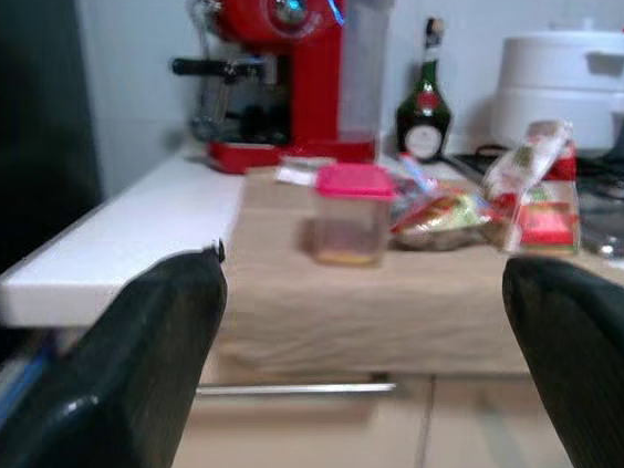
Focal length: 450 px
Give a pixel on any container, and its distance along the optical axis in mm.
(x=352, y=211), 354 millimeters
